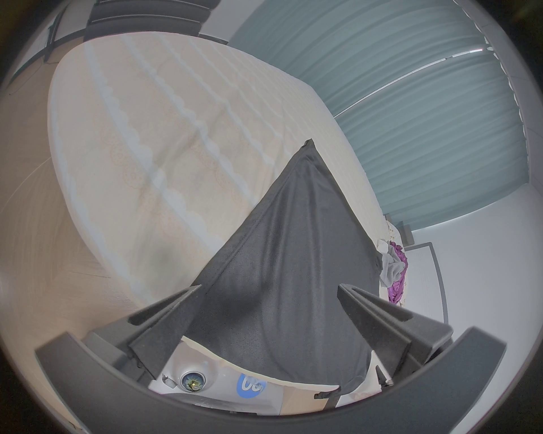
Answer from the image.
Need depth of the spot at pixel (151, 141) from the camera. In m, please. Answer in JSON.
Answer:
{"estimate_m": 0.112}
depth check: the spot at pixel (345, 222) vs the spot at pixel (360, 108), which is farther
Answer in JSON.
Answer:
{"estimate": "spot at pixel (360, 108)"}
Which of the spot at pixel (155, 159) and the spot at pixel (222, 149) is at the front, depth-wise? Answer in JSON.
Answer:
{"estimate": "spot at pixel (155, 159)"}
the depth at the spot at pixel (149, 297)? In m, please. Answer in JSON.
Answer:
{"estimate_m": 0.091}
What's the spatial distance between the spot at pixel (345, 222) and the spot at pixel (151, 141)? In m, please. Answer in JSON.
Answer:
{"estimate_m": 0.412}
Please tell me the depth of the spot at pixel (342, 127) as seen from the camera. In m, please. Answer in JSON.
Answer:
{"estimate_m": 1.260}
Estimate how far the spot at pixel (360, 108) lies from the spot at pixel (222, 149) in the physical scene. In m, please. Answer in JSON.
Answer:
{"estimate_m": 1.604}
